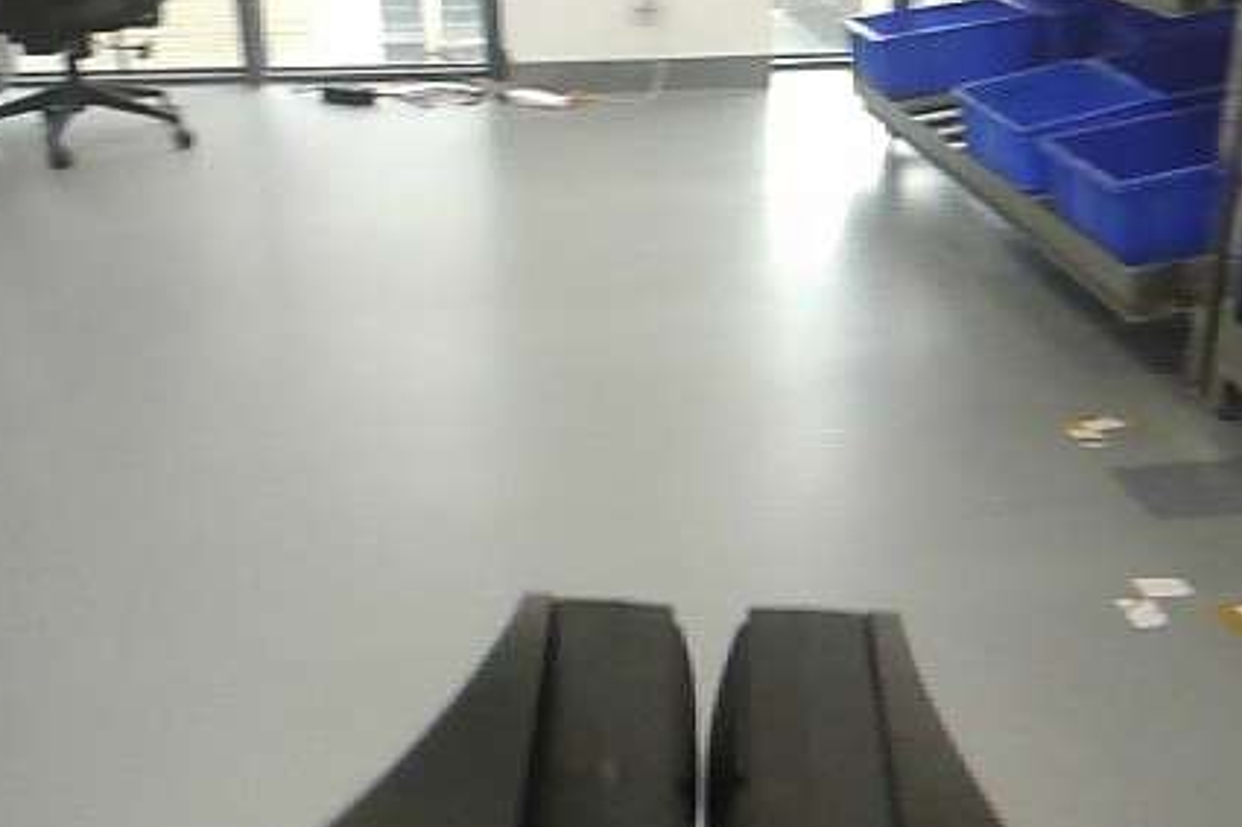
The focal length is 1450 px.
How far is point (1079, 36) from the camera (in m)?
3.722
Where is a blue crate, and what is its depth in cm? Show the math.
Position in the image: (1050, 86)
Edge pixels: (969, 147), (1162, 99)
Apparent size = √((1162 − 969)² + (147 − 99)²) = 199 px
Actual size ≈ 39.8 cm
Depth = focal length × actual size ÷ apparent size = 1450 × 39.8 ÷ 199 = 290.0 cm
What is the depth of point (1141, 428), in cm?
239.6
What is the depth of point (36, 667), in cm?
175.1
